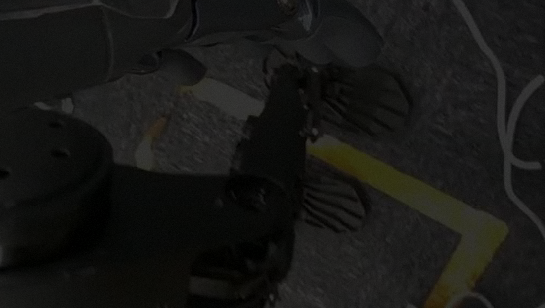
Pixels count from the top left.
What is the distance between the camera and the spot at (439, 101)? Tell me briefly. 65.5 centimeters.
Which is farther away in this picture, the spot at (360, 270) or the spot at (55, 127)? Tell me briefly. Farther: the spot at (360, 270)
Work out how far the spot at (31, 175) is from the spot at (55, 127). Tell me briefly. The distance is about 5.1 centimeters.
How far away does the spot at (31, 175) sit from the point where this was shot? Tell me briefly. I'd say 24.7 centimeters.
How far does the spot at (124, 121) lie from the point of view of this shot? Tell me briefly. Around 104.0 centimeters.
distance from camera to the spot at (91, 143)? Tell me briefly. Roughly 28.5 centimeters.
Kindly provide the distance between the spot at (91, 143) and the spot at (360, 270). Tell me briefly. approx 63.6 centimeters
